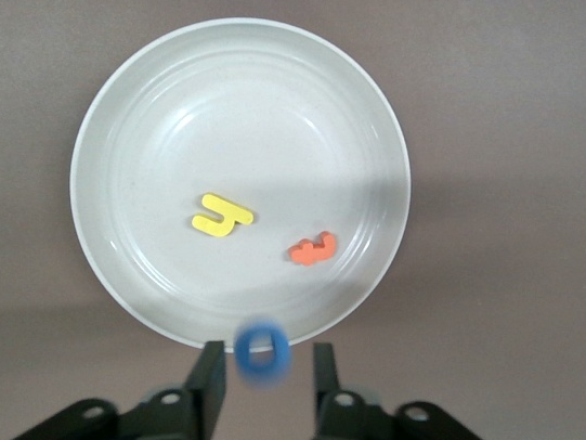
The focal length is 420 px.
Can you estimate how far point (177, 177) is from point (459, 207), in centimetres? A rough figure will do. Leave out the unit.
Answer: 19
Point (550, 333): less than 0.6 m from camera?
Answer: Yes
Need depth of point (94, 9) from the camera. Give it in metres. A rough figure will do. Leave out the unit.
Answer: 0.24
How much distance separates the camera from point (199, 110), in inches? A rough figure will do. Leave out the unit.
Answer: 10
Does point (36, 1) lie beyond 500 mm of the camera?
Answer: No
